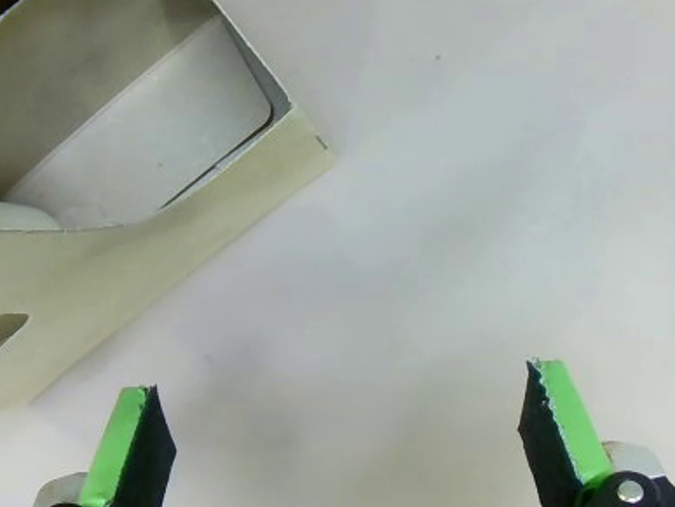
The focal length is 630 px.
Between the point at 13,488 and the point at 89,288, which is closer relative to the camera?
the point at 89,288

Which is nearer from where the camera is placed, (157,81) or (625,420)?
(625,420)

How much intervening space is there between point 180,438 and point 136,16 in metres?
0.168

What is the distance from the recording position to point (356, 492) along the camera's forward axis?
24.1cm

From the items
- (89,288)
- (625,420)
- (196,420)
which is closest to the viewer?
(89,288)

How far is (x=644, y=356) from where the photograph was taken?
22.8cm

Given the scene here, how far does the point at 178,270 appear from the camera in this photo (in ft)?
0.771

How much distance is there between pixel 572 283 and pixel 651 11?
0.120 m

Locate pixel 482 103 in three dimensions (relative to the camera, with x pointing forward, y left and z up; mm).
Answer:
(238, -57, 58)

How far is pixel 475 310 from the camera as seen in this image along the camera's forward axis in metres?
0.237

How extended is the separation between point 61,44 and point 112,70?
0.039m

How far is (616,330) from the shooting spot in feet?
0.754

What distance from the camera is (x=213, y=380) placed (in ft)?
0.817

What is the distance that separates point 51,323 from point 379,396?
124 mm

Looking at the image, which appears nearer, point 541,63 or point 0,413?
point 541,63

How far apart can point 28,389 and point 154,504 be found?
15.5cm

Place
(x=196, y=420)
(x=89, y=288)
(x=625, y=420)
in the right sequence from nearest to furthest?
1. (x=89, y=288)
2. (x=625, y=420)
3. (x=196, y=420)

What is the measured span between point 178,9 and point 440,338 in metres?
0.161

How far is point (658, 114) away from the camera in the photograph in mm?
229

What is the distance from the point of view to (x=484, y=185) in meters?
0.238

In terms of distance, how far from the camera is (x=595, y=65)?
0.233 metres

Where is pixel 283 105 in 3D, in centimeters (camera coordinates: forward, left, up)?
(24.3, 2.1, 5.8)

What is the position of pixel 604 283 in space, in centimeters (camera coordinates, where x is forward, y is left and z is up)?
(23.1, -10.3, -1.2)
